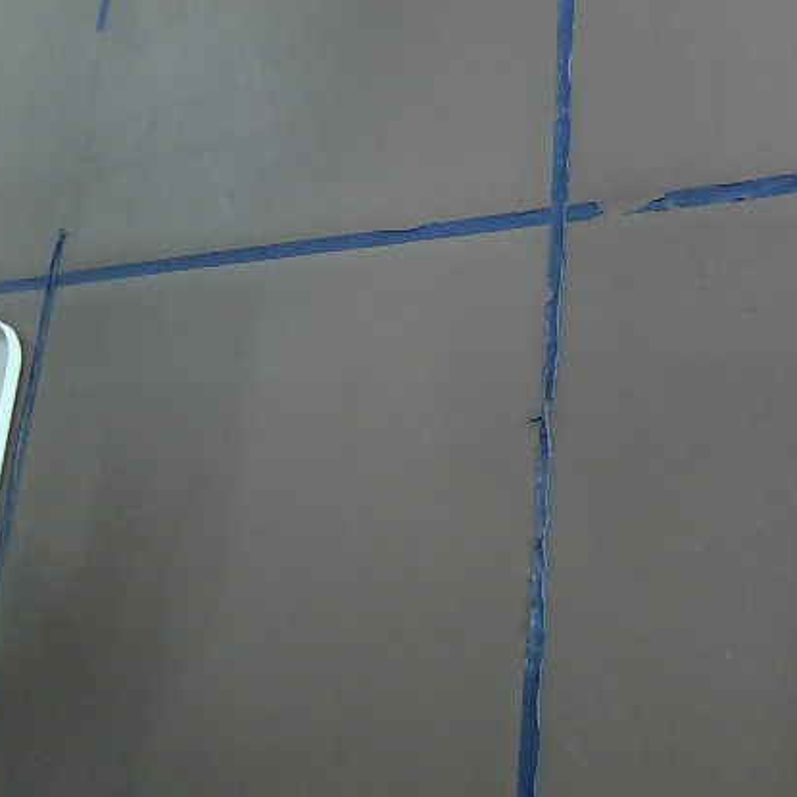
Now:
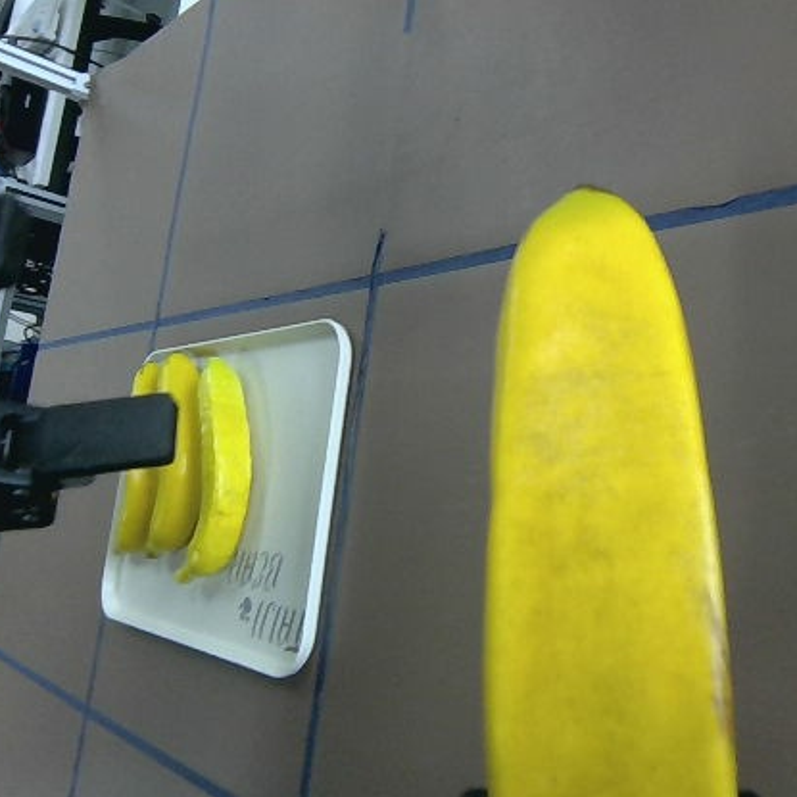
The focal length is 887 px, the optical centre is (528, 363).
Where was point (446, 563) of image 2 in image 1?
[125, 568]
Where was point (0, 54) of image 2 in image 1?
out of view
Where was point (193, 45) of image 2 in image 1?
out of view
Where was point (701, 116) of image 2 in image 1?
[393, 150]
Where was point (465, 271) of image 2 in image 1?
[156, 276]
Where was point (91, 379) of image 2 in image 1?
out of view
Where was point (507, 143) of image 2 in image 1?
[206, 154]
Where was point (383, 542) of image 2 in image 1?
[53, 552]
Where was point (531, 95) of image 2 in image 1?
[231, 111]
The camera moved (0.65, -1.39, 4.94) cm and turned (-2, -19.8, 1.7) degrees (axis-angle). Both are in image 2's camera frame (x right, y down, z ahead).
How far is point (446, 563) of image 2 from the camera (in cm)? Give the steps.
Same point in image 1: (125, 568)
Lens distortion: small
With the camera's turn undone = (125, 568) rotated by (2, 19.8, -1.7) degrees = (463, 526)
Parallax in y = 526 - 563 = -37 px
Pixels from centre = 526 - 363 = 163 px
Depth = (focal length * move down - pixels from centre * move ahead) / parallax = (887 * (-1.39) - 163 * 4.94) / (-37) = (-1232.93 - 805.22) / (-37) = -2038.15 / (-37) = 55.1 cm
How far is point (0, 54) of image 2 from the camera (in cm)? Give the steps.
Same point in image 1: out of view, so can't triangulate
Depth ~ 120.6 cm
